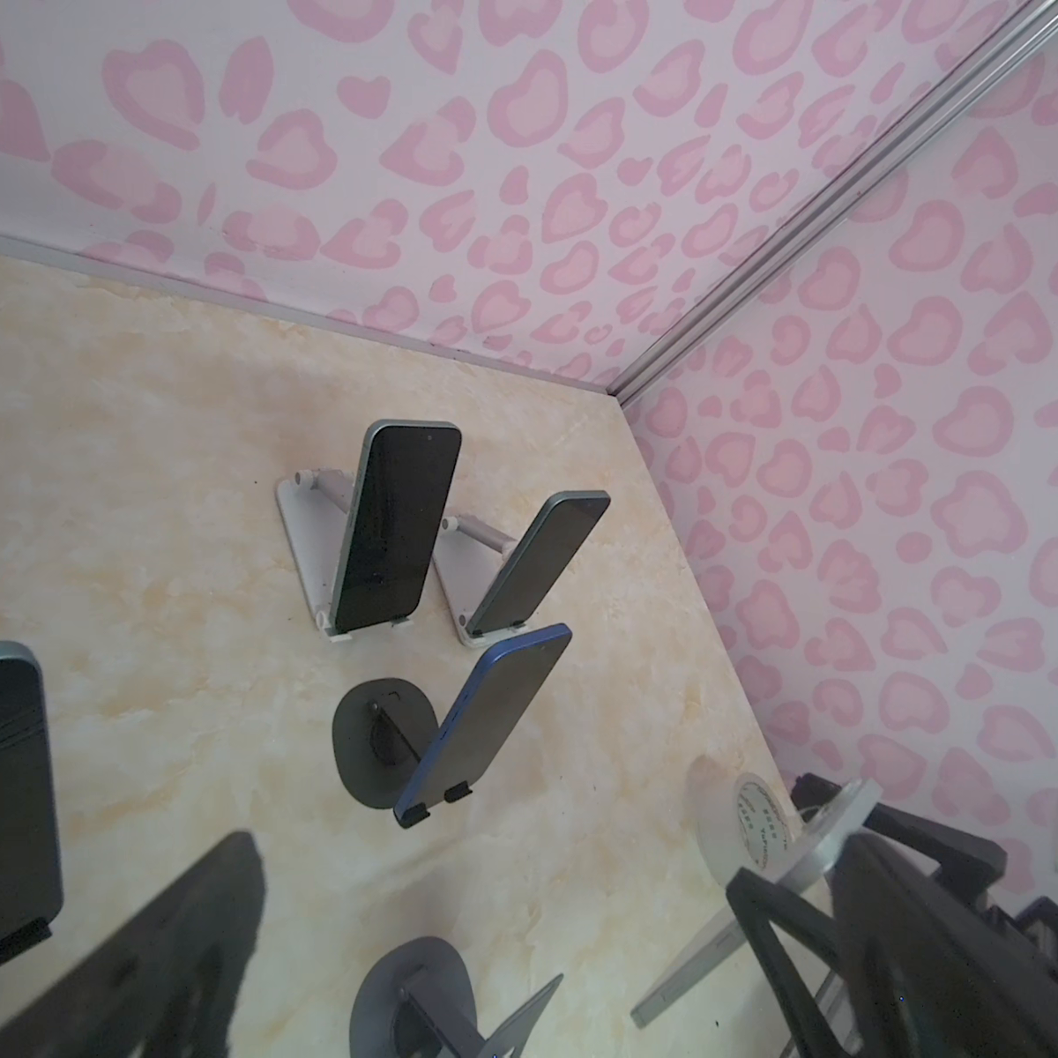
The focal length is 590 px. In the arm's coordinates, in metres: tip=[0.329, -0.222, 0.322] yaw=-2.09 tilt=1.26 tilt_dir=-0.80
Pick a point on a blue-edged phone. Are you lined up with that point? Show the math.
Blue-edged phone: at (512, 670)
Spot straight below the gripper: (120, 985)
Offset right in the image ≈ 0.109 m
Offset up in the image ≈ 0.129 m
Image right, in the arm's axes = (cos(yaw), sin(yaw)) = (cos(-2.09), sin(-2.09)) = (-0.496, -0.868)
Image up, in the arm's axes = (-sin(yaw), cos(yaw)) = (0.868, -0.496)
Move = offset right · image right + offset up · image up = 0.109 · (-0.496, -0.868) + 0.129 · (0.868, -0.496) = (0.058, -0.159) m
Target = tip + move = (0.329, -0.222) + (0.058, -0.159) = (0.387, -0.381) m
Length of the move = √(0.058² + (-0.159)²) = 0.169 m
Lined up (within 0.02 m)? 0.169 ≥ 0.02, so no
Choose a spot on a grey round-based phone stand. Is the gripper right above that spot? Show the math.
Grey round-based phone stand: at (383, 714)
Spot straight below the gripper: (120, 985)
Offset right in the image ≈ 0.101 m
Offset up in the image ≈ 0.148 m
Image right, in the arm's axes = (cos(yaw), sin(yaw)) = (cos(-2.09), sin(-2.09)) = (-0.496, -0.868)
Image up, in the arm's axes = (-sin(yaw), cos(yaw)) = (0.868, -0.496)
Move = offset right · image right + offset up · image up = 0.101 · (-0.496, -0.868) + 0.148 · (0.868, -0.496) = (0.078, -0.161) m
Target = tip + move = (0.329, -0.222) + (0.078, -0.161) = (0.407, -0.383) m
Length of the move = √(0.078² + (-0.161)²) = 0.179 m
Lined up (within 0.02 m)? 0.179 ≥ 0.02, so no
